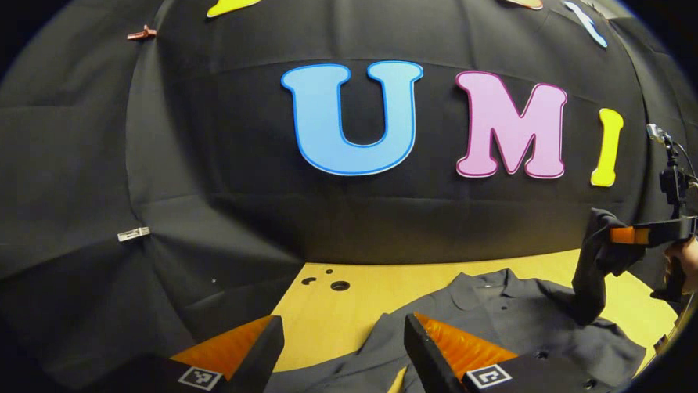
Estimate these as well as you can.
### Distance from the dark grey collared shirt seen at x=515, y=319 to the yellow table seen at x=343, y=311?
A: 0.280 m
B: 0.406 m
B: 0.406 m

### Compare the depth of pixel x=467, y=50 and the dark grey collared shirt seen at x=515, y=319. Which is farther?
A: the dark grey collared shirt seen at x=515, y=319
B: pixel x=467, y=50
B: pixel x=467, y=50

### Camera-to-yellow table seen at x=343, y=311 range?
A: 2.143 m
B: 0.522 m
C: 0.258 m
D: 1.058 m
B: 0.522 m

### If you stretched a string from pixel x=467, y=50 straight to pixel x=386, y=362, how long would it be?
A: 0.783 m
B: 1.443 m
A: 0.783 m

